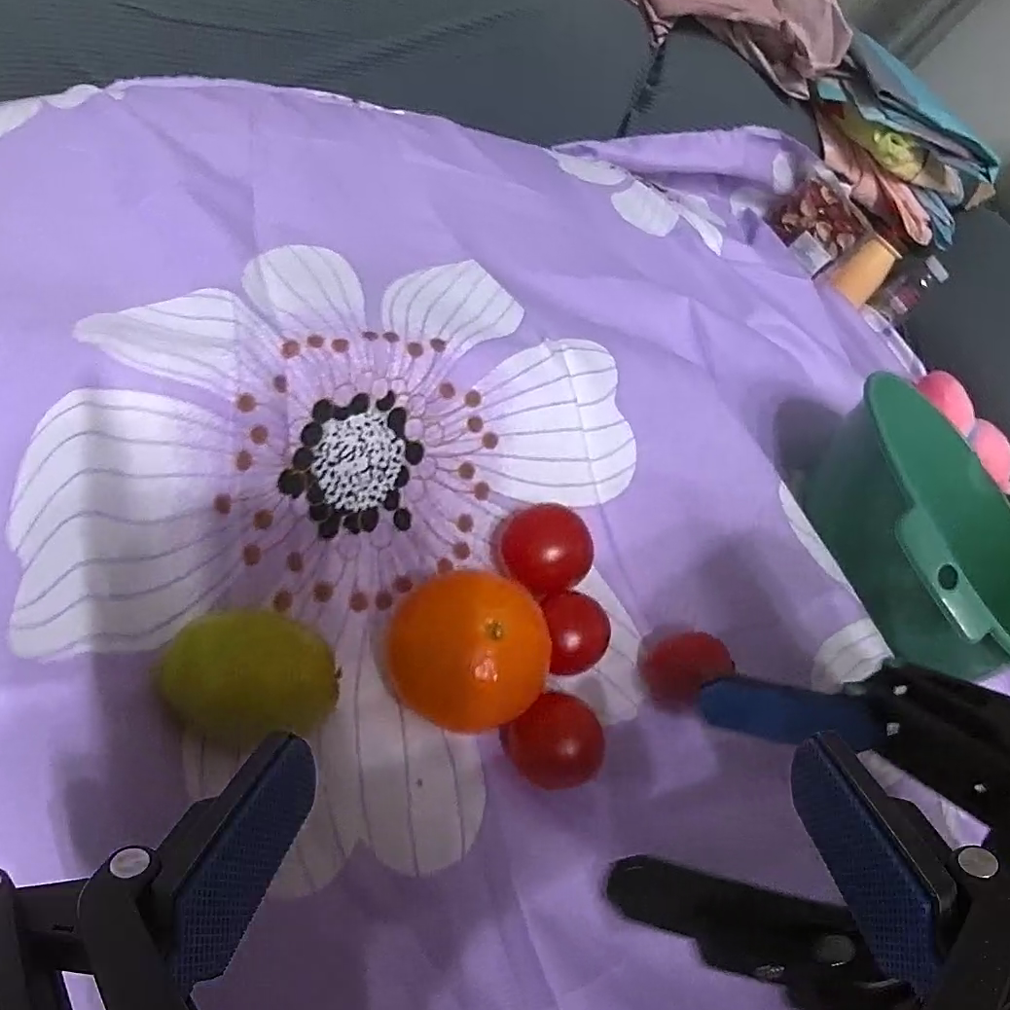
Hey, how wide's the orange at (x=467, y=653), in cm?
4.6

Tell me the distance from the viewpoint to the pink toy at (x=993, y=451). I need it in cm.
57.9

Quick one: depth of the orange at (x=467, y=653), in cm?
14.8

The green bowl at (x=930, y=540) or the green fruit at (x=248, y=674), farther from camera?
green bowl

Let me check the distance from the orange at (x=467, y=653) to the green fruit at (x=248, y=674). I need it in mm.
54

